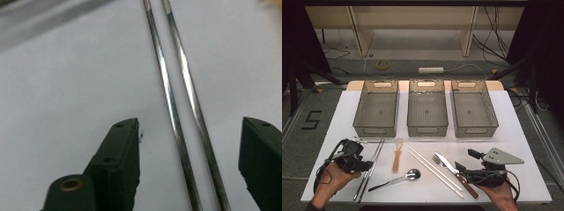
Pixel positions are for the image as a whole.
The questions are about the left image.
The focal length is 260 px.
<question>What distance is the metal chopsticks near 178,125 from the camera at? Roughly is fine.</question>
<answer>The depth is 15 cm.</answer>
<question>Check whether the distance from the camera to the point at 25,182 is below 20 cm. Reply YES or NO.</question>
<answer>YES</answer>
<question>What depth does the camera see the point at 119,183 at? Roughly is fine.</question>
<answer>7 cm from the camera.</answer>
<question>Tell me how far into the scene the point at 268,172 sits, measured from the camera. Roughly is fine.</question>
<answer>The camera is 8 cm from the point at 268,172.</answer>
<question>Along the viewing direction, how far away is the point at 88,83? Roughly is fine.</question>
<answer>16 cm from the camera.</answer>
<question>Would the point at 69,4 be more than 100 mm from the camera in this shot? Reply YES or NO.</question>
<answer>YES</answer>
